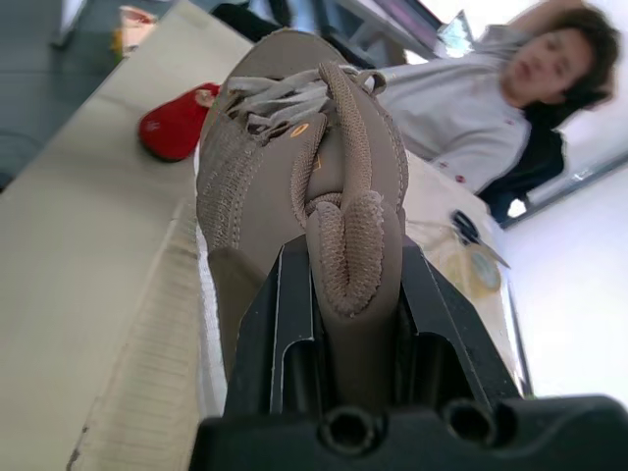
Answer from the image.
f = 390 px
| the surface at (284,244) camera distance | 0.087 metres |
| d_depth(the surface at (534,51), the surface at (404,269)) | 0.850 metres |
| more remote of the surface at (433,282) and the surface at (287,123) | The surface at (287,123) |
| straight-line distance the surface at (311,111) to the surface at (433,282) | 0.081 metres |
| depth of the surface at (248,170) | 0.121 metres |
| the surface at (311,111) depth from viewpoint | 0.129 metres |
| line length the surface at (248,170) to the surface at (287,123) | 0.022 metres |
